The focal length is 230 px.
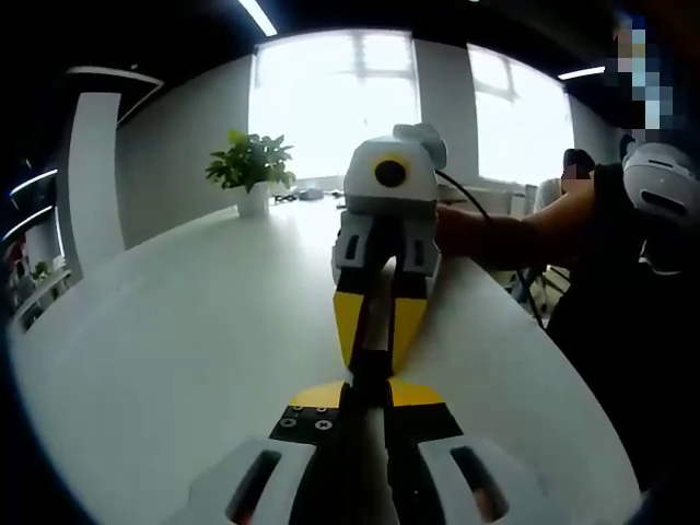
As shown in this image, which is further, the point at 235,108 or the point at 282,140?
the point at 235,108

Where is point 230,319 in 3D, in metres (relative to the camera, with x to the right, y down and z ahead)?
(-0.128, 0.043, 0.198)

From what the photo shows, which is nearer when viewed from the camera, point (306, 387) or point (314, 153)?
point (306, 387)

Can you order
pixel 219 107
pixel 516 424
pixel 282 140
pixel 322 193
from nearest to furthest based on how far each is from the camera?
pixel 516 424 < pixel 282 140 < pixel 322 193 < pixel 219 107

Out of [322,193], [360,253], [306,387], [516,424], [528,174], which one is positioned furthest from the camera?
[528,174]

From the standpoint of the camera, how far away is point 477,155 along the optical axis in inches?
75.45

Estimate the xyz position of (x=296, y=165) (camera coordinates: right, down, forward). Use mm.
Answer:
(-638, -1097, 2065)

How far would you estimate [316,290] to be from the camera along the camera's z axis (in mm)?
250

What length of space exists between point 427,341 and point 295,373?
0.098m

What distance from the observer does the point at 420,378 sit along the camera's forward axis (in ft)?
0.441

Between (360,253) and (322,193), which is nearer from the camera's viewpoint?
(360,253)

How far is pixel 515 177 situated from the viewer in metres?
1.980

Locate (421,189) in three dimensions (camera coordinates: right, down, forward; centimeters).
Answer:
(4.3, -6.1, 15.4)

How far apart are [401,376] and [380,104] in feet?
7.903

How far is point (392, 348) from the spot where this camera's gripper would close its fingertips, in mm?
30

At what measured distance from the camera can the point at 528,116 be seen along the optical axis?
1.639 metres

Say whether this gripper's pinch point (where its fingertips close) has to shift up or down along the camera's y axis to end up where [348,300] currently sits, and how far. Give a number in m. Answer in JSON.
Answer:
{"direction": "up", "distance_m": 0.034}

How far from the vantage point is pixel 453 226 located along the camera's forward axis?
0.294 m

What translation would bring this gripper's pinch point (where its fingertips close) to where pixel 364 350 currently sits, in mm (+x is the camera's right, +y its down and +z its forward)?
(5, -1, 26)

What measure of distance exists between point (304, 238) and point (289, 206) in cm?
64.5

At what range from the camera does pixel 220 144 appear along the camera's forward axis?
1.761 m

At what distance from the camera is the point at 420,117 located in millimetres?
1809

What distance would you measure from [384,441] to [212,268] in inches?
14.06

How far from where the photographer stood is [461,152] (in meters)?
1.915

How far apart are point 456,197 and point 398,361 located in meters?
1.895

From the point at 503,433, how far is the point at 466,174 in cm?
241.8

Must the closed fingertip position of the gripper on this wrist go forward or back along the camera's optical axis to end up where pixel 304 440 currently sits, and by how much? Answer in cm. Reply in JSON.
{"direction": "back", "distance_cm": 6.5}
